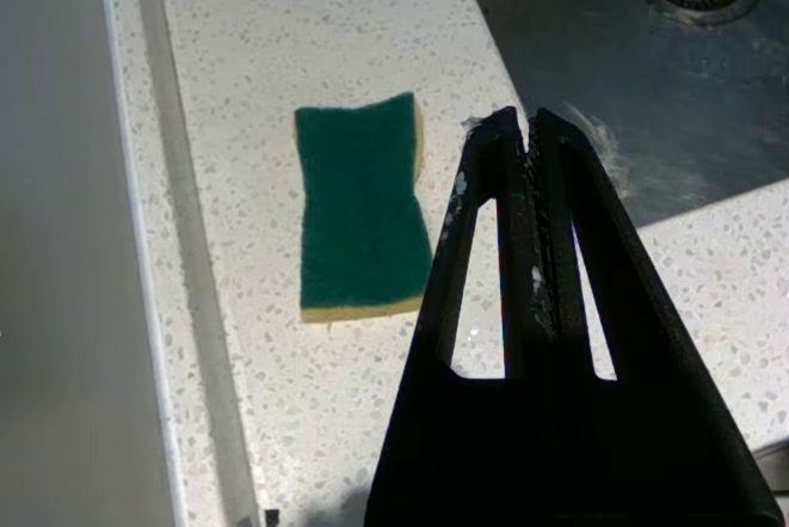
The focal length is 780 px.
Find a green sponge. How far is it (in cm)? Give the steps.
Pixel: (365, 247)
Opposite edges: (305, 213), (416, 202)
Size in pixels = √((416 - 305)² + (213 - 202)²) = 112 px
Physical size ≈ 5.0 cm
Distance = focal length × physical size / size in pixels = 780 × 5.0 / 112 = 34.8 cm
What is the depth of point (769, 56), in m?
0.662
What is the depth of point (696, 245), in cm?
33.8
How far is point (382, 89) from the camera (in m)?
0.372
